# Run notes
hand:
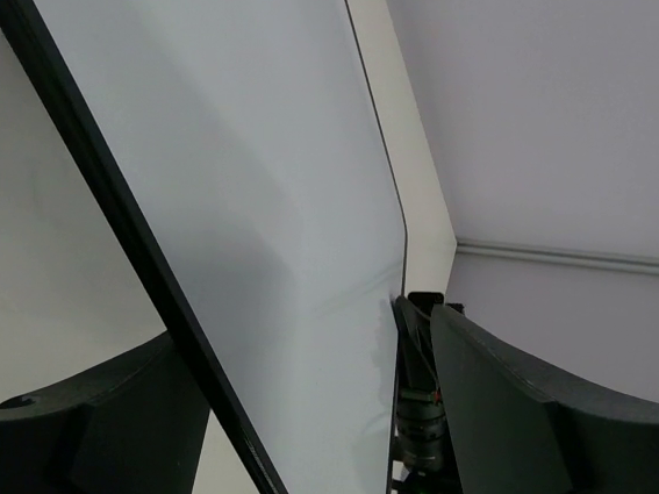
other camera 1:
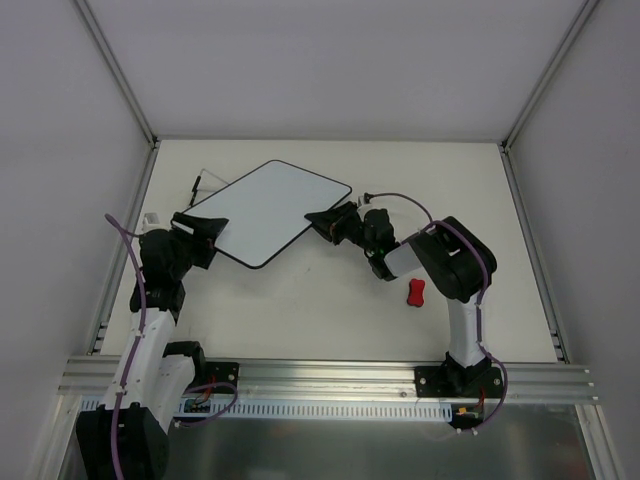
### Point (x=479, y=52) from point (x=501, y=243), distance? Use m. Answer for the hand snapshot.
0.533 m

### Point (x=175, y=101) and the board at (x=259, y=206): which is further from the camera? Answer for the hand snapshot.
the board at (x=259, y=206)

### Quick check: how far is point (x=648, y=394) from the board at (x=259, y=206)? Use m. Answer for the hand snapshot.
0.952 m

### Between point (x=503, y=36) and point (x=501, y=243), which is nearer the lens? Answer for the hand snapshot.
point (x=503, y=36)

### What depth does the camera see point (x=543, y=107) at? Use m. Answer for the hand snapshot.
0.649 m

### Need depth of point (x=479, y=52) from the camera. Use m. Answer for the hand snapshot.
0.603 m

